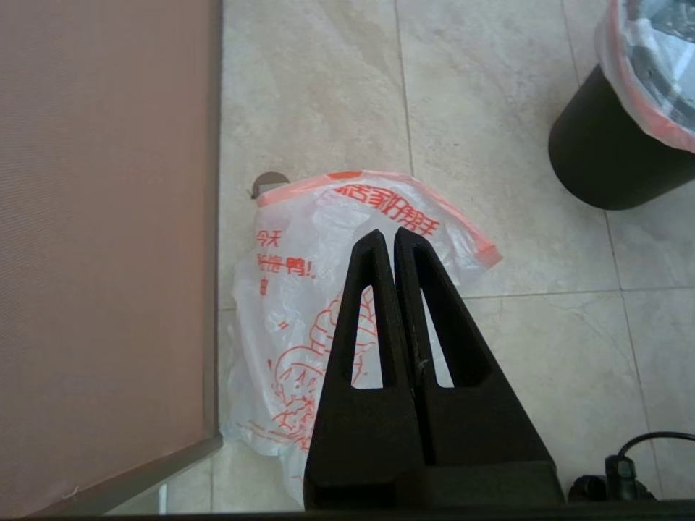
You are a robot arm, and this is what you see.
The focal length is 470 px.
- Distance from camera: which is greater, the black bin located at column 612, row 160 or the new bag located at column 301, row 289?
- the black bin
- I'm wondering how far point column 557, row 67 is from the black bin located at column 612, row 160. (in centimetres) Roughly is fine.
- 26 cm
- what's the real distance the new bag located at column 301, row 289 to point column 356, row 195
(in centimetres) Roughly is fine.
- 12 cm
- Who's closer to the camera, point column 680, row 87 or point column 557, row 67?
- point column 680, row 87
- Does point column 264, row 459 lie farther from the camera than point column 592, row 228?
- no
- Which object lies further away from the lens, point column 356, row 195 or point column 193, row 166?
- point column 193, row 166
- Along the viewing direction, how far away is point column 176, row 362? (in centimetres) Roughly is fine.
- 50 cm
